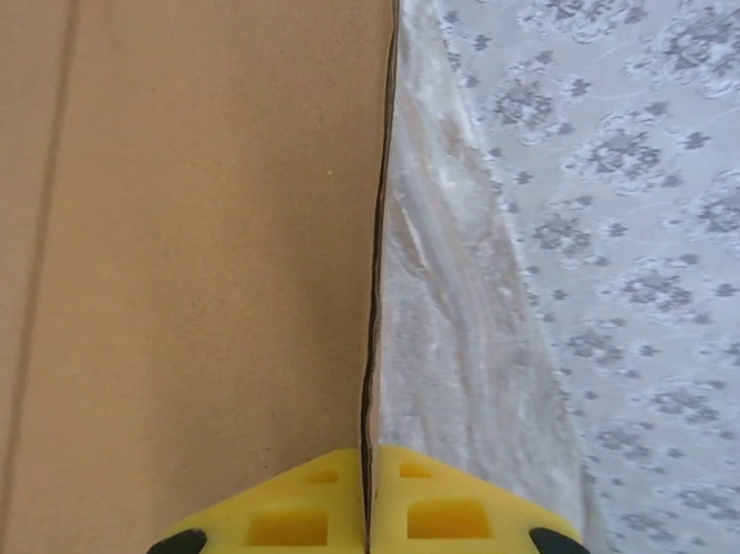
d_depth(the point at x=432, y=371, the point at x=4, y=174): 15.2 centimetres
d_depth(the point at x=516, y=229, the point at x=583, y=10): 11.9 centimetres
d_depth(the point at x=689, y=472, the point at x=533, y=39): 9.5 centimetres
distance the point at x=689, y=472 to the point at x=583, y=10: 41.7 centimetres
the point at x=545, y=362 camera range: 47.7 centimetres
3D distance between the point at x=4, y=174 and the point at x=545, y=362: 43.6 centimetres
